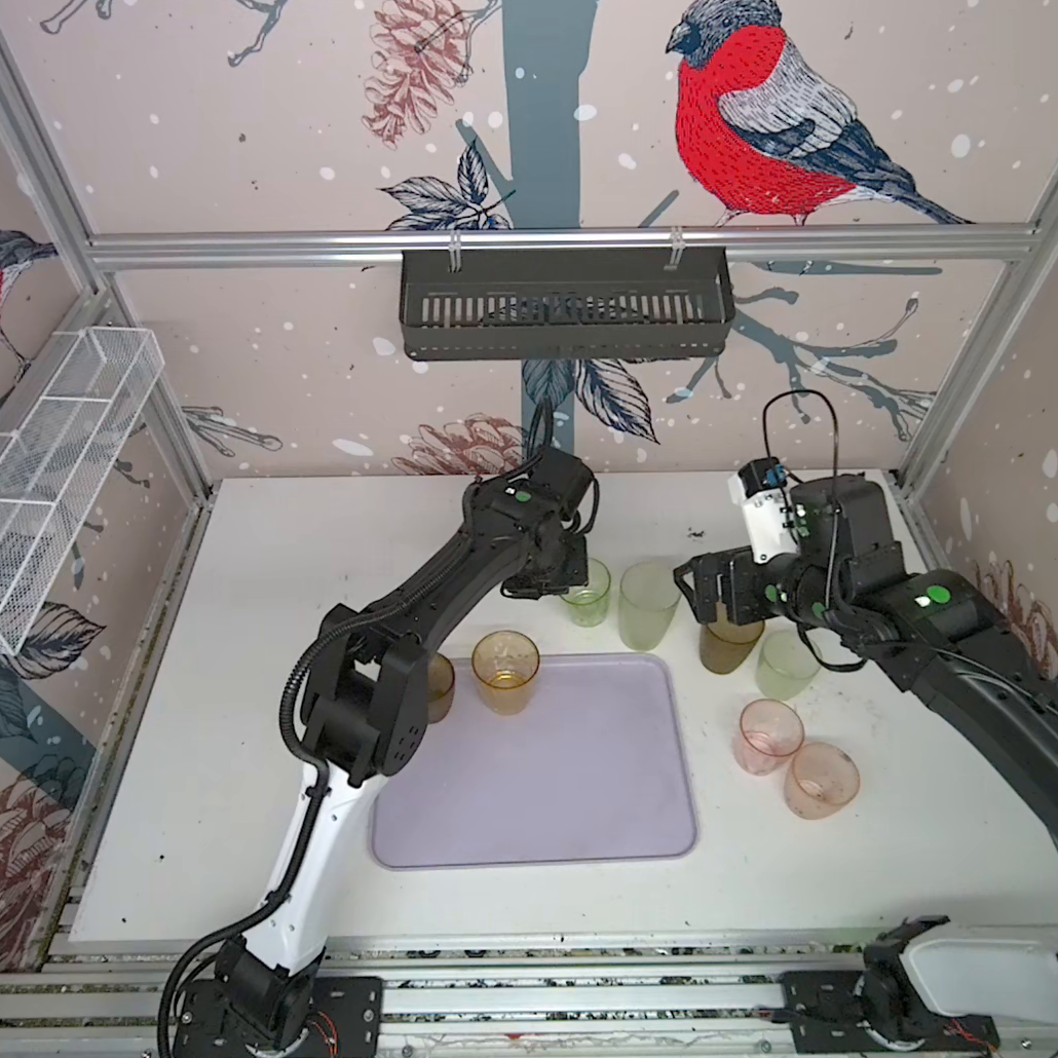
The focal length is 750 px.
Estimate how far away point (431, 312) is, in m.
0.948
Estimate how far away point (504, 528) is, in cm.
70.6
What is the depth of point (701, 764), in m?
0.918
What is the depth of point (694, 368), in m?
1.129
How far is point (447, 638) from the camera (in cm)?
66.2
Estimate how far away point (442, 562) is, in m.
0.661
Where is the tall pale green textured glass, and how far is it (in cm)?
(645, 604), 93.1 cm
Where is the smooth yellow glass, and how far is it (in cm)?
(505, 662), 98.1 cm
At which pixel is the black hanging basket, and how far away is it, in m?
(620, 303), 1.077 m
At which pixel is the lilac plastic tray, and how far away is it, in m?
(543, 759), 0.917 m
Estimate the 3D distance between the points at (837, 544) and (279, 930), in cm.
55.8
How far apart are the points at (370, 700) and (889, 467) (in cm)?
103.0
